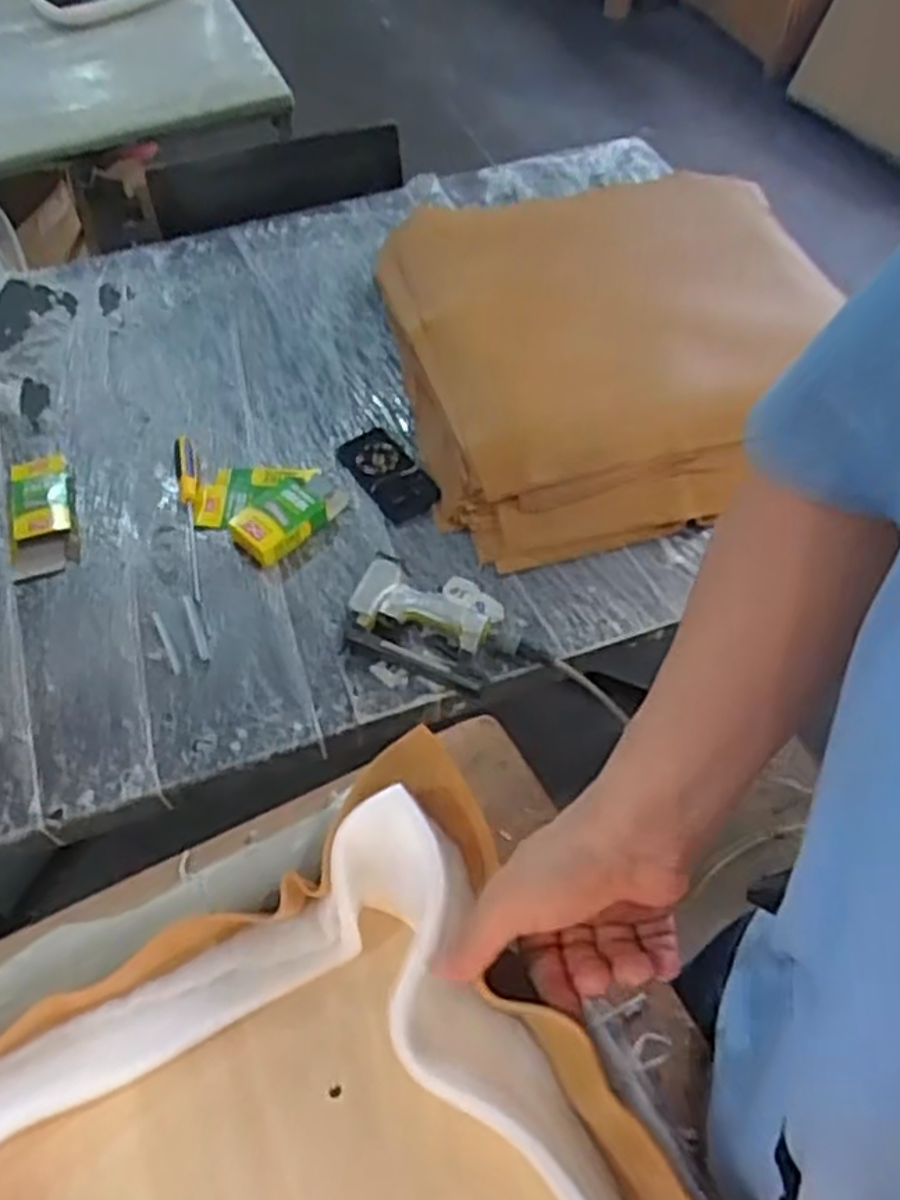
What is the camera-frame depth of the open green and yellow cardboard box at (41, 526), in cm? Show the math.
Edge pixels: (37, 457), (43, 578)
True span across the view ≈ 16.4 cm
Span in the image = √((43 − 37)² + (578 − 457)²) = 121 px
Focal length ≈ 900 px
Depth = focal length × true span ÷ span in the image = 900 × 16.4 ÷ 121 = 122.0 cm
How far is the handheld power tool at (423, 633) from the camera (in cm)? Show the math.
Edge pixels: (349, 598), (517, 665)
True span across the view ≈ 22.1 cm
Span in the image = √((517 − 349)² + (665 − 598)²) = 181 px
Depth = focal length × true span ÷ span in the image = 900 × 22.1 ÷ 181 = 109.9 cm
